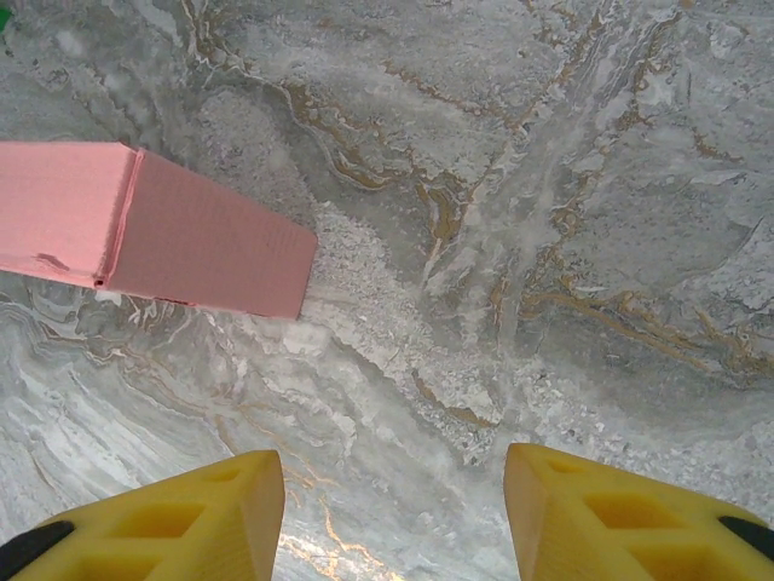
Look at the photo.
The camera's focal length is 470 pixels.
The Euclidean distance from the gripper fingertips to the box at 182,236 is 4 inches.
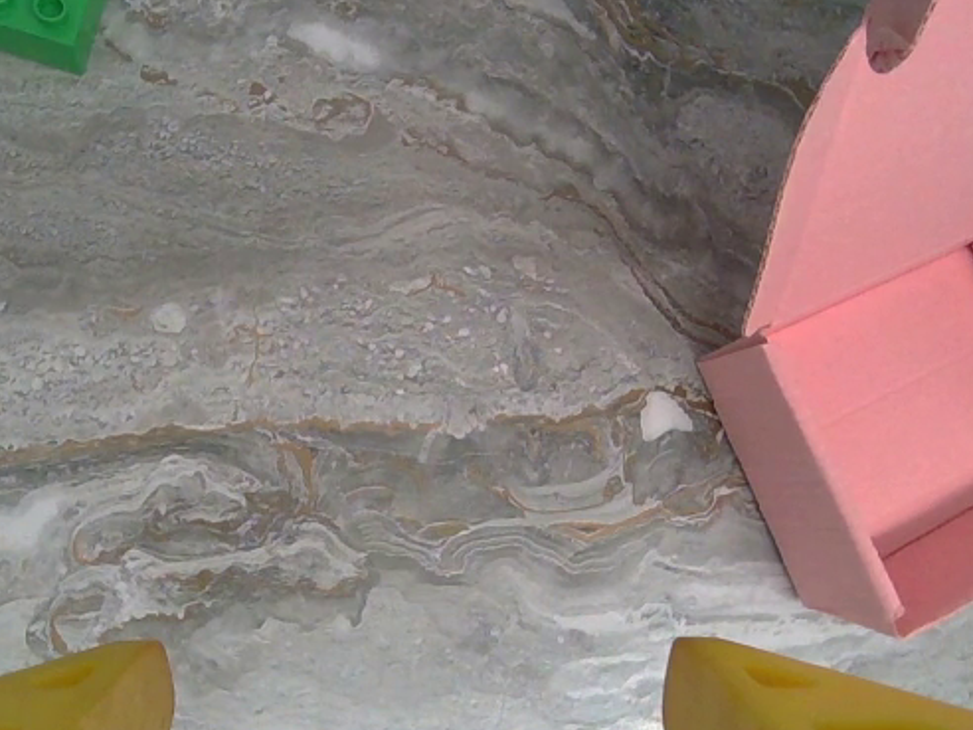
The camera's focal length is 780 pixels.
The Euclidean distance from the gripper fingertips to the paper box at 910,434 is 12 inches.
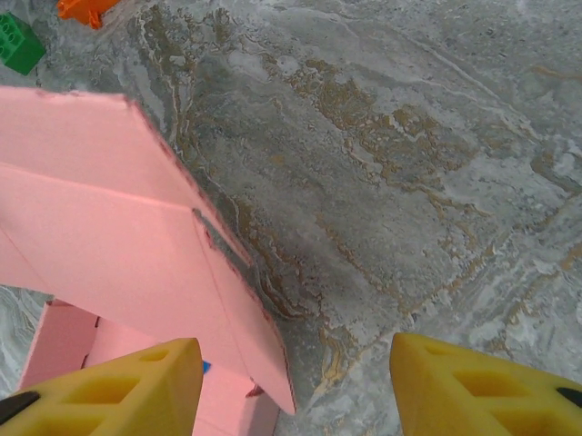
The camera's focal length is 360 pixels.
The Euclidean distance from the gripper fingertips to the green block at 18,41 is 15 inches.
